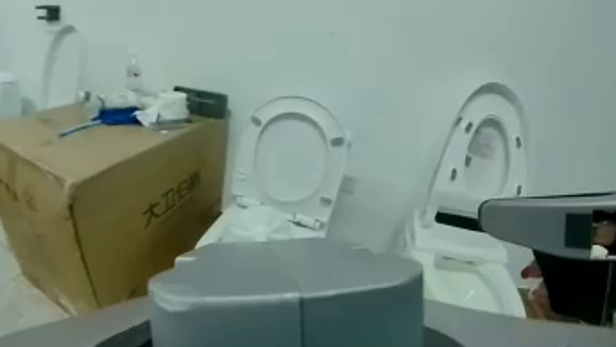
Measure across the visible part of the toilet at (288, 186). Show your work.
True size ≈ 36.4 cm
Edges: (233, 164), (333, 204)
Size in pixels = √((333 − 233)² + (204 − 164)²) = 108 px
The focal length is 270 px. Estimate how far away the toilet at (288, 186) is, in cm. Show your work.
Distance from the camera = focal length × true size ÷ size in pixels = 270 × 36.4 ÷ 108 = 91.0 cm
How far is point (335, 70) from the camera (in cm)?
104.7
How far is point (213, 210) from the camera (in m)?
1.288
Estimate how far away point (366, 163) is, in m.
1.119
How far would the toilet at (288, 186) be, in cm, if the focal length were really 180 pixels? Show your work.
Distance from the camera = focal length × true size ÷ size in pixels = 180 × 36.4 ÷ 108 = 60.7 cm
